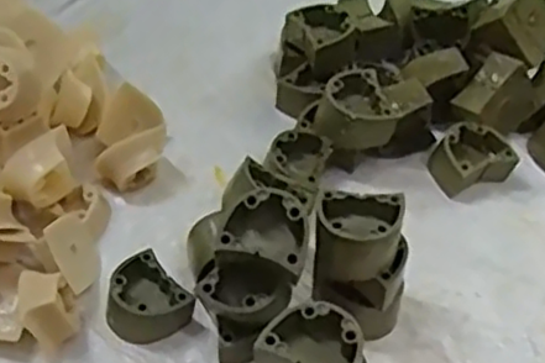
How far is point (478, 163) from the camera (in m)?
0.507
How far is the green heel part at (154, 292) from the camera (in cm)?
45.2
